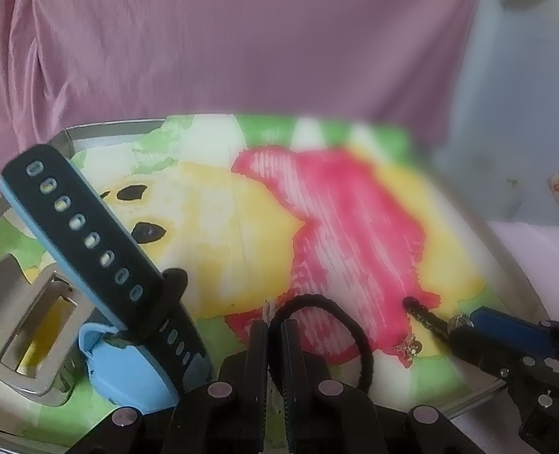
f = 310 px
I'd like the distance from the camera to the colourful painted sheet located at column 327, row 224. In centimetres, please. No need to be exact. 22
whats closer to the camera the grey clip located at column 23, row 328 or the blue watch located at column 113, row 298 blue watch
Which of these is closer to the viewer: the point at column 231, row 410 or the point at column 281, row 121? point at column 231, row 410
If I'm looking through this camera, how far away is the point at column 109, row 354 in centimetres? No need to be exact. 10
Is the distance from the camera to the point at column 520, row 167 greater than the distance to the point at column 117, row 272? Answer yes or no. yes
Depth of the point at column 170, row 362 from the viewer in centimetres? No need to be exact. 8
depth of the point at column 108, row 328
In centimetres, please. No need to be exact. 7
